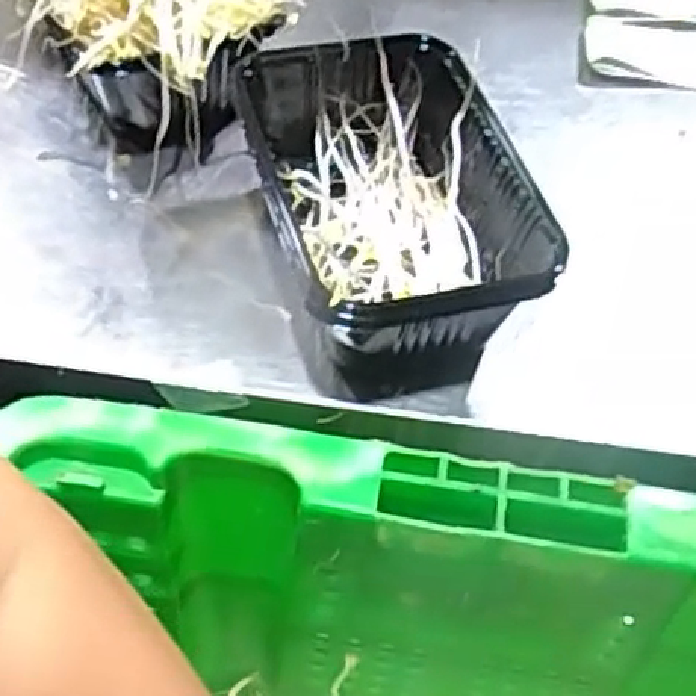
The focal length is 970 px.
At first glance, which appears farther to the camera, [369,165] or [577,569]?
[369,165]

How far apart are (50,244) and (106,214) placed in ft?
0.12

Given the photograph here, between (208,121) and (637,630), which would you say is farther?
(208,121)

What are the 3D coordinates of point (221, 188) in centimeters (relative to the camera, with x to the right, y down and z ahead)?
(-7.1, -8.9, 55.4)

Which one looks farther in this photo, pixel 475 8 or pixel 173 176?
pixel 475 8

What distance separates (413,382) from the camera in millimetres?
480

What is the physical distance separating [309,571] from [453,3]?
427mm

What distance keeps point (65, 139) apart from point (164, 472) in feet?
0.95

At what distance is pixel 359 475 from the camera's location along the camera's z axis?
359mm

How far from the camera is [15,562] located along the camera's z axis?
0.849 feet

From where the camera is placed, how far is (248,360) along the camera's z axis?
0.48 metres

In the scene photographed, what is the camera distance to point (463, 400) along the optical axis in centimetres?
47.7

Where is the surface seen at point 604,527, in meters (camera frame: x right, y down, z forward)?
(0.094, 0.066, 0.356)

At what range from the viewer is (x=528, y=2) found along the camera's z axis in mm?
682

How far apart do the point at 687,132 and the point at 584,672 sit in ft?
1.16

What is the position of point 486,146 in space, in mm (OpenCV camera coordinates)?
(70, -102, 507)

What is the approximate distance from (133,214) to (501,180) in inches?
7.97

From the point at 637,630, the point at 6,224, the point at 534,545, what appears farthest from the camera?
the point at 6,224

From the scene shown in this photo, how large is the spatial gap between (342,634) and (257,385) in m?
0.13

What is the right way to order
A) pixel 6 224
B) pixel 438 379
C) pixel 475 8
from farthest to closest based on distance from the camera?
pixel 475 8
pixel 6 224
pixel 438 379

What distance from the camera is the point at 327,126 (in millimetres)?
547

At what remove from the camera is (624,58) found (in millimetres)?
649

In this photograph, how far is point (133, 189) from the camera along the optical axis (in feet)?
1.82
